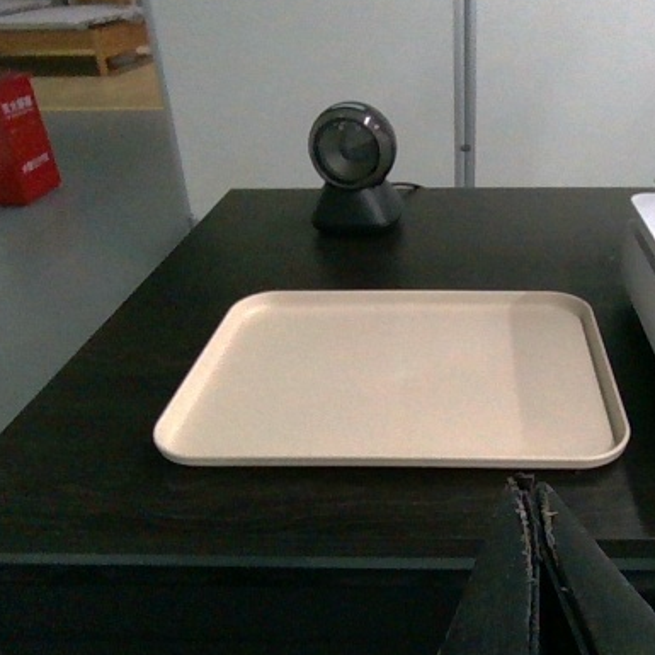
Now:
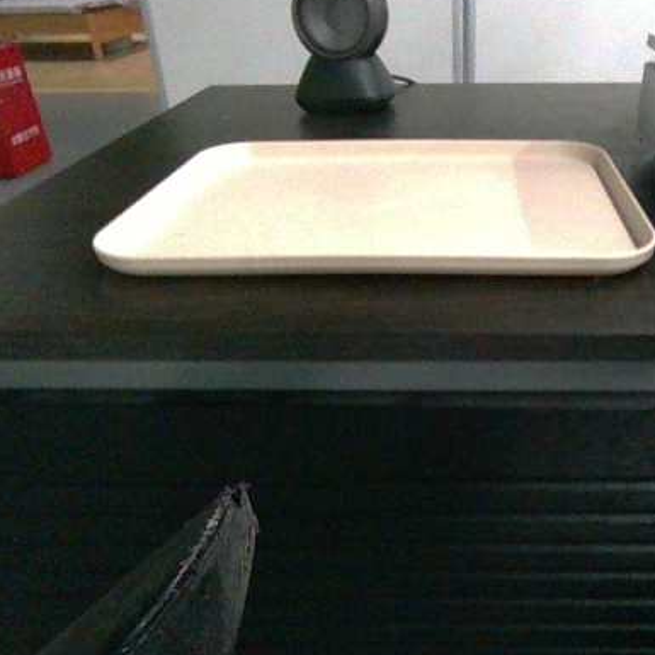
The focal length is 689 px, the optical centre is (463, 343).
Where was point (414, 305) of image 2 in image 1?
[425, 502]
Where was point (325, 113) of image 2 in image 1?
[340, 234]
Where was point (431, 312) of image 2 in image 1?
[439, 511]
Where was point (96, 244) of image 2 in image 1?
[155, 436]
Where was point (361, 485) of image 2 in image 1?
[381, 646]
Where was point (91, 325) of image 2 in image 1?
[159, 525]
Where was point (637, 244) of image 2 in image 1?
[613, 435]
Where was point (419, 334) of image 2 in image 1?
[430, 537]
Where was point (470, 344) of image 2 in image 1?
[472, 546]
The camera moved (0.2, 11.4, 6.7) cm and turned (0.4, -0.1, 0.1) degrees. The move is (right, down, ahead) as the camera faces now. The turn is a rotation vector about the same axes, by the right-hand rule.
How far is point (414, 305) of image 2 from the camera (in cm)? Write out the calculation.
Same point in image 1: (425, 502)
Lens distortion: small
Without the rotation = (425, 502) rotated by (-0.4, 0.1, -0.1) degrees = (426, 507)
Parallax in y = 507 - 305 = 202 px
Pixels from centre = 507 - 343 = 164 px
Depth = (focal length · move down - pixels from centre · move ahead) / parallax = (689 · 11.4 - 164 · 6.7) / 202 = (7854.6 - 1098.8) / 202 = 6755.8 / 202 = 33.4 cm
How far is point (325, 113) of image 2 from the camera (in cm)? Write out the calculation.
Same point in image 1: (340, 234)
Lens distortion: small
Without the rotation = (340, 234) rotated by (-0.4, 0.1, -0.1) degrees = (341, 239)
Parallax in y = 239 - 113 = 126 px
Pixels from centre = 239 - 343 = -104 px
Depth = (focal length · move down - pixels from centre · move ahead) / parallax = (689 · 11.4 - (-104) · 6.7) / 126 = (7854.6 - (-696.8)) / 126 = 8551.4 / 126 = 67.9 cm
